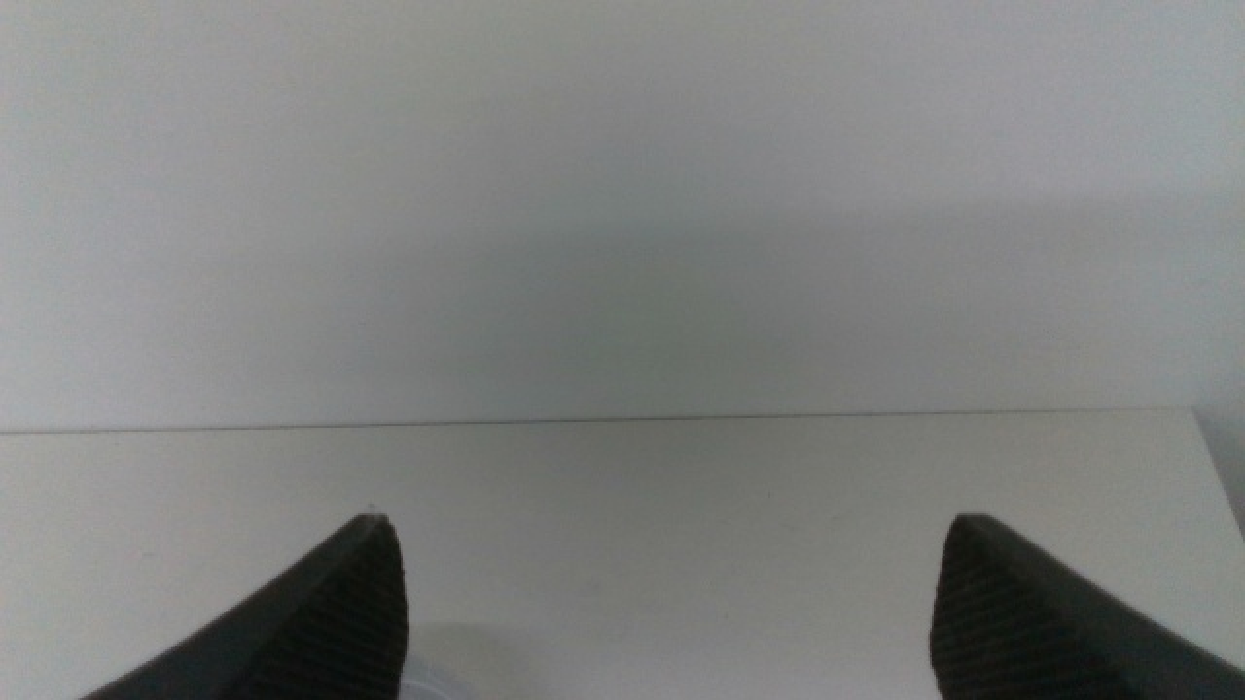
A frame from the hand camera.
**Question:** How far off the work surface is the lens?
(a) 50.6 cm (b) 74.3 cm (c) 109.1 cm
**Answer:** a

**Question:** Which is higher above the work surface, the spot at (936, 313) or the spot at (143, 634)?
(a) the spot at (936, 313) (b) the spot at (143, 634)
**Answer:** a

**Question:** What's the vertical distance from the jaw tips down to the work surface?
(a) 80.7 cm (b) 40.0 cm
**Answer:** b

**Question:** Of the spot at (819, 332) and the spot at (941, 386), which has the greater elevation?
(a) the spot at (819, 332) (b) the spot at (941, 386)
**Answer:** a

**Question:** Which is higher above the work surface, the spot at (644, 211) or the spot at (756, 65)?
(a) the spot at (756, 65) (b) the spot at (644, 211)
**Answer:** a

